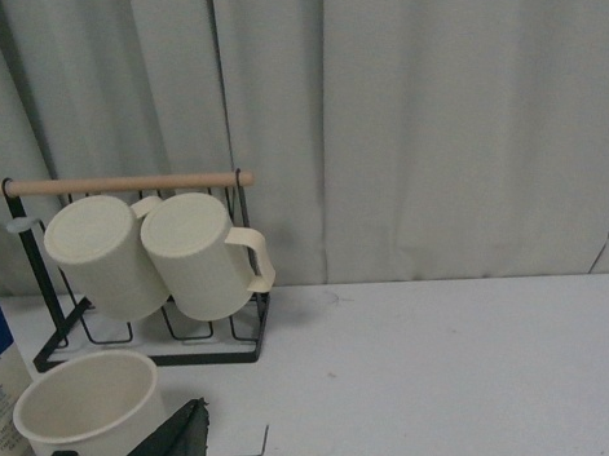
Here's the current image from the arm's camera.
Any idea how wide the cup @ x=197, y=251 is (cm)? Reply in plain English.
About 8.6 cm.

